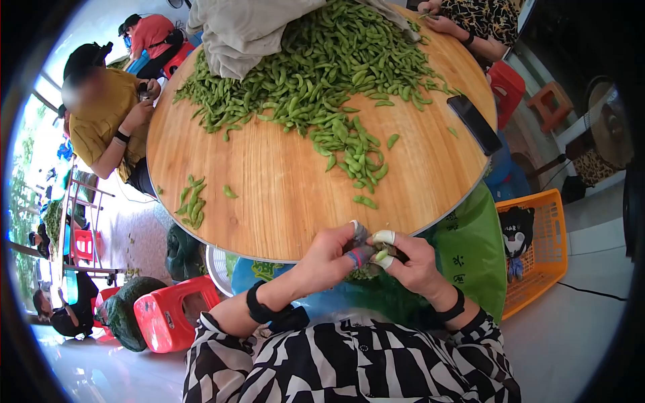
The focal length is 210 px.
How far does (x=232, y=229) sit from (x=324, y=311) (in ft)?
0.745

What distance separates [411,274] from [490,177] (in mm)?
877

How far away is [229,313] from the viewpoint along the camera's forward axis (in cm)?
25.7

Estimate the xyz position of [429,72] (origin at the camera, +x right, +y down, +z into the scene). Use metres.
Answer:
(0.269, -0.354, 0.391)

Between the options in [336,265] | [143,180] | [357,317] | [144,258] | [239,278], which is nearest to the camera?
[336,265]

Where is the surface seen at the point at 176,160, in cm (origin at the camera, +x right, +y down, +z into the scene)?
(-38.3, -12.9, 41.9)

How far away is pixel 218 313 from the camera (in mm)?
261

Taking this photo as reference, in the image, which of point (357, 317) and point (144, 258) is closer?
point (357, 317)

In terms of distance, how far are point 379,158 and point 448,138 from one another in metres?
0.170

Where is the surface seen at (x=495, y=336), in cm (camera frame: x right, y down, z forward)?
(30.2, 22.3, 21.3)

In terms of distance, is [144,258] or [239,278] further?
[144,258]

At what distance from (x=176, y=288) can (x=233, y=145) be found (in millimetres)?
777

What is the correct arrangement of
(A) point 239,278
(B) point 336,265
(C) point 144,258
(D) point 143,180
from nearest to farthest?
(B) point 336,265 → (A) point 239,278 → (D) point 143,180 → (C) point 144,258

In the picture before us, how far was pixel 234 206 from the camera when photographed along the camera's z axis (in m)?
0.375

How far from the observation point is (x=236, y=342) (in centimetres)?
24.7

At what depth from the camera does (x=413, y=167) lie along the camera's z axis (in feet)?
1.182

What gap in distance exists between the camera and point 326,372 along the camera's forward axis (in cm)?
16.7

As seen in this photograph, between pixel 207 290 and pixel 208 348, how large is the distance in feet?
2.843

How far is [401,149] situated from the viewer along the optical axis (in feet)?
1.208

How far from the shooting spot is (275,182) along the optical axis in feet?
1.238

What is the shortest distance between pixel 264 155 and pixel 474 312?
49.4 cm

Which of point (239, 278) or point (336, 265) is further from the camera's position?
point (239, 278)

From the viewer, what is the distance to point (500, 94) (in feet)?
2.876
